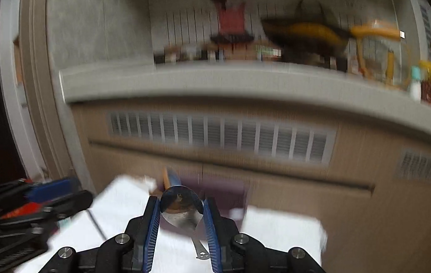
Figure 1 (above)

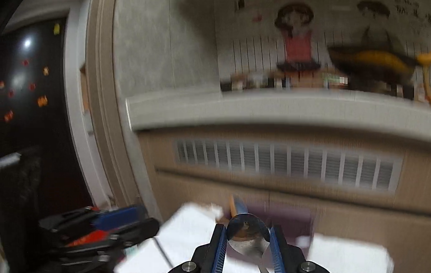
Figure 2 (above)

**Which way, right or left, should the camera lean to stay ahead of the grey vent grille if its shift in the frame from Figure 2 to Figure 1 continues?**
left

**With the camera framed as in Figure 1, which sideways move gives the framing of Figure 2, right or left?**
left

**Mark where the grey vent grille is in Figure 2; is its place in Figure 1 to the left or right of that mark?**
left

